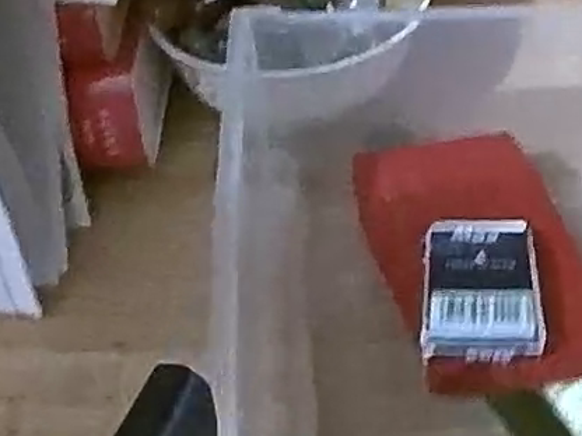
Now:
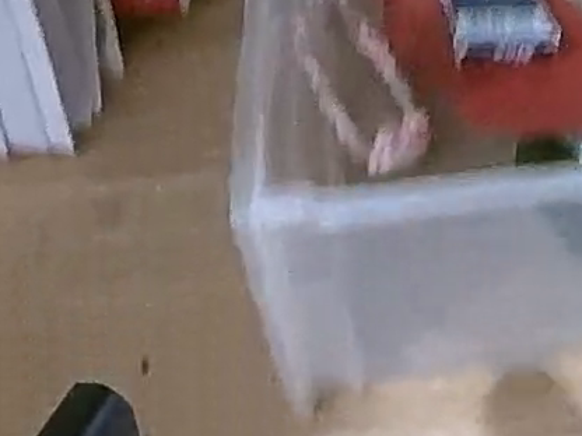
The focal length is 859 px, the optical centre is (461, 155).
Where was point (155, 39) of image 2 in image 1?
[124, 190]
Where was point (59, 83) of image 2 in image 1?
[24, 255]
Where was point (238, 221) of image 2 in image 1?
out of view
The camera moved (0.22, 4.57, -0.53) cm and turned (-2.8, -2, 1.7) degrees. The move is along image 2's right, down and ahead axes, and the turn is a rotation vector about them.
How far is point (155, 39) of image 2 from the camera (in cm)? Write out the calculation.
In image 1: (124, 190)
Lens distortion: too large to triangulate
Depth by eye ≈ 31.7 cm
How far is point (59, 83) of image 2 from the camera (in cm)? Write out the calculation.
In image 1: (24, 255)
Lens distortion: too large to triangulate
Depth by eye ≈ 25.3 cm
